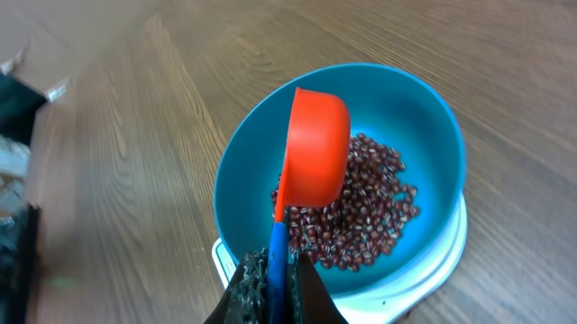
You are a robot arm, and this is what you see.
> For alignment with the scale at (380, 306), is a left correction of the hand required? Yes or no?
no
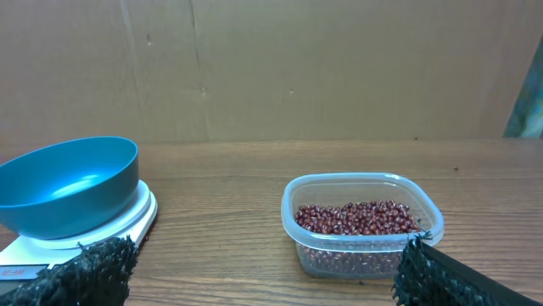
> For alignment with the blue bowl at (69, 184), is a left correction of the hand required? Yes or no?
yes
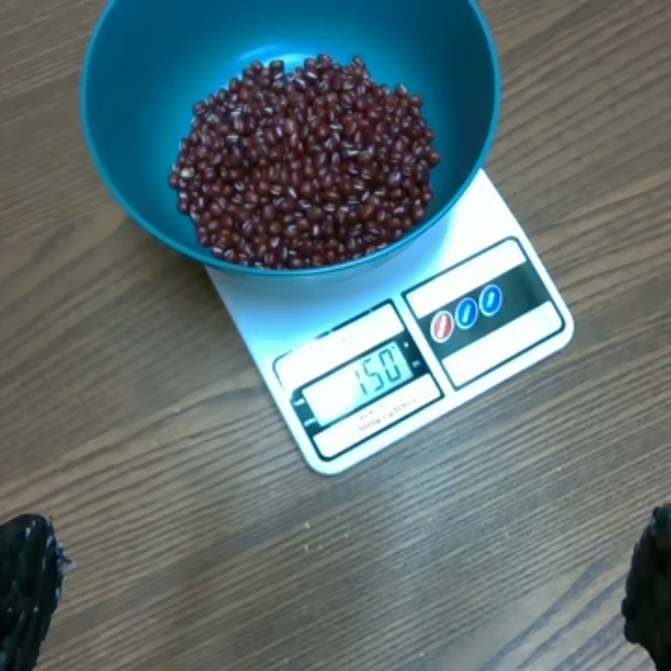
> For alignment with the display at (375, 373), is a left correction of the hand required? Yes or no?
no
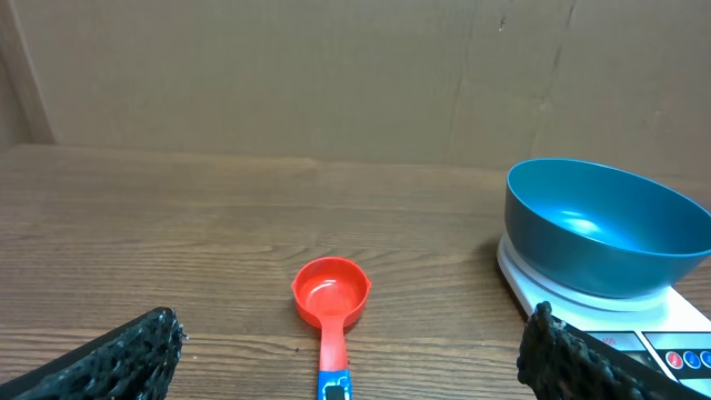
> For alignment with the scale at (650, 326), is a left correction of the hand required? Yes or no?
no
